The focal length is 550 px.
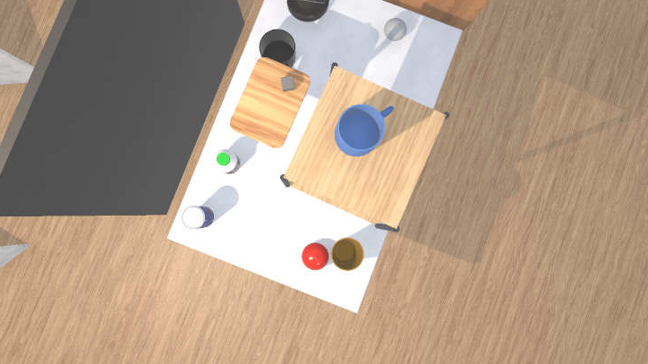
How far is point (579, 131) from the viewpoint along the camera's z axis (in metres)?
2.109

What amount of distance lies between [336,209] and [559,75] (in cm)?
124.1

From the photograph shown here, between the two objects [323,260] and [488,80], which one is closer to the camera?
[323,260]

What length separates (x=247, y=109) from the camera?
3.809 feet

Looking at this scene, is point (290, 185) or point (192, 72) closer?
point (290, 185)

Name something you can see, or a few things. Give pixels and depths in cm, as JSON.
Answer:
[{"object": "bottle", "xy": [226, 161], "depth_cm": 125.6}, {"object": "mug", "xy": [361, 129], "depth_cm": 110.1}, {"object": "can", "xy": [197, 216], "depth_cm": 122.7}, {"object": "ball", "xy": [395, 29], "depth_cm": 135.0}]

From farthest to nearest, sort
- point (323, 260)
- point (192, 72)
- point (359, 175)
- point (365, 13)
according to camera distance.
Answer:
point (192, 72), point (365, 13), point (323, 260), point (359, 175)

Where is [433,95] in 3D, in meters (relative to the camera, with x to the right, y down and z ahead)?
(0.279, -0.222, 1.400)

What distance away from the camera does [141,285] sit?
2014 millimetres

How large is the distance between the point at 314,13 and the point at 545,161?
46.46 inches

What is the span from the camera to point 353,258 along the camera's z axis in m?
1.348

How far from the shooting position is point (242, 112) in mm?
1160

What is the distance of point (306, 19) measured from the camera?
4.516 ft

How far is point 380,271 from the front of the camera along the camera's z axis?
2050 millimetres

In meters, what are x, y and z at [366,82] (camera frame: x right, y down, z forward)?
(0.086, -0.202, 1.111)

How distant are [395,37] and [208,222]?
0.646 m

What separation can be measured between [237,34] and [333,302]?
1.144m

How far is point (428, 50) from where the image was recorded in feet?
4.615
